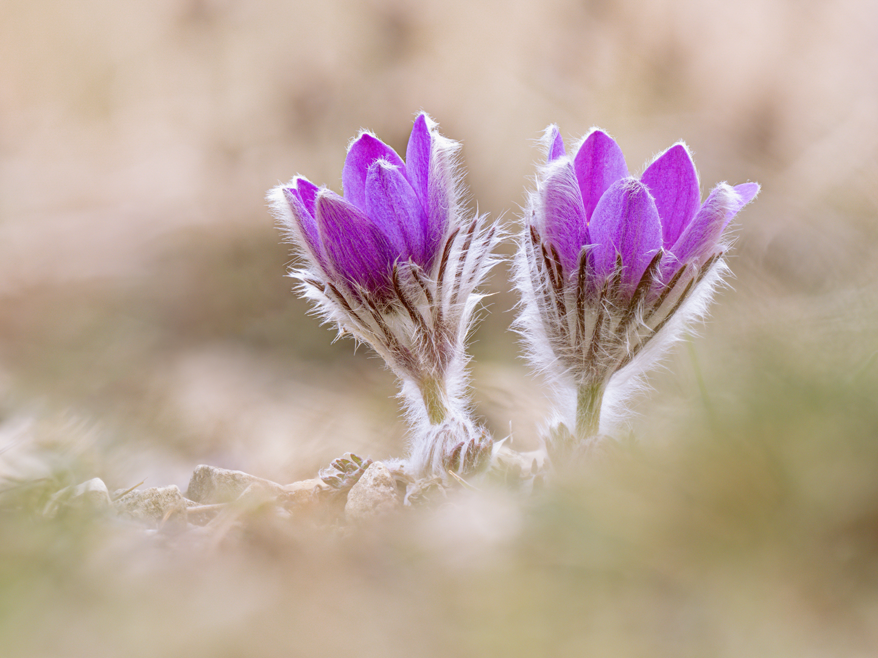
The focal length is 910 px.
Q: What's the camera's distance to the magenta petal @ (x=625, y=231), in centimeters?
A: 17
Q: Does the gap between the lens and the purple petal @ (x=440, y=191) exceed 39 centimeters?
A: nope
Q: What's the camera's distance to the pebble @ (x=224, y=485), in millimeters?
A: 205
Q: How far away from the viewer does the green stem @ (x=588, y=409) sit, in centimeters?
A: 19
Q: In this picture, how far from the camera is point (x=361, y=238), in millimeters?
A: 175
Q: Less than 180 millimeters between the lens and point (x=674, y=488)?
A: yep
